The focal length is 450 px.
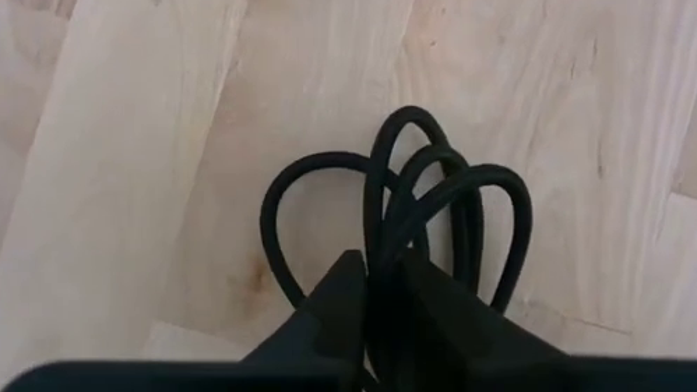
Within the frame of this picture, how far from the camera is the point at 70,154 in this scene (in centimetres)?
12.2

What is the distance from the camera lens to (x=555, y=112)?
0.136 metres

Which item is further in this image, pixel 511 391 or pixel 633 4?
pixel 633 4

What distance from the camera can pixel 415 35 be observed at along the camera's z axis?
0.434 ft

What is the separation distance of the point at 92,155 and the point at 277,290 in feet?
0.211

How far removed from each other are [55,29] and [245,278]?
89 millimetres

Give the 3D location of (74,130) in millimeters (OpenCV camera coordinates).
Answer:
(-77, -18, 123)

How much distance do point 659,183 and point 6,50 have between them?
19.4 centimetres

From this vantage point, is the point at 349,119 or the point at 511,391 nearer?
the point at 511,391

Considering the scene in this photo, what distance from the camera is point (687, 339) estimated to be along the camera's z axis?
0.456 ft

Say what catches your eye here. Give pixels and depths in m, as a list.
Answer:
- black coil (393, 237): 0.109 m

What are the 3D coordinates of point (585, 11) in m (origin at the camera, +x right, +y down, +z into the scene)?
(0.071, -0.055, 0.137)

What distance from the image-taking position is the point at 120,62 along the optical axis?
0.124 m

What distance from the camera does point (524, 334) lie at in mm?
67

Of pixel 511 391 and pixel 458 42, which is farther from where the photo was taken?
pixel 458 42

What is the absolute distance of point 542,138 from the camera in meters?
0.135

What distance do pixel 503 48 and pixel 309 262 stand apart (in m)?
0.085

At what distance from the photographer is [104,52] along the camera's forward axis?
0.124m
